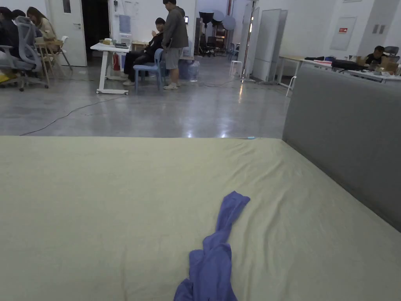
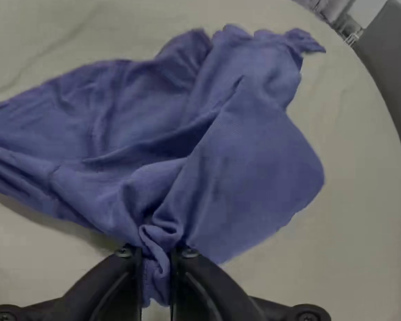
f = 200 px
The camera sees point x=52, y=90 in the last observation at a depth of 0.10 metres.
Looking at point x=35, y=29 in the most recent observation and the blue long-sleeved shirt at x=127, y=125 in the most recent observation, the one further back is point x=35, y=29 in the most recent observation.
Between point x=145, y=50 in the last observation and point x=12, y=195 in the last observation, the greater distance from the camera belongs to point x=145, y=50 in the last observation.
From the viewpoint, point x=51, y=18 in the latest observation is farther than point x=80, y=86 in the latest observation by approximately 0.07 metres.
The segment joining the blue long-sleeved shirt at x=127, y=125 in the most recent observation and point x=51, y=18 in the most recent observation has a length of 0.27 metres.
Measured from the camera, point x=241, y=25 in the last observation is 0.33 metres away.
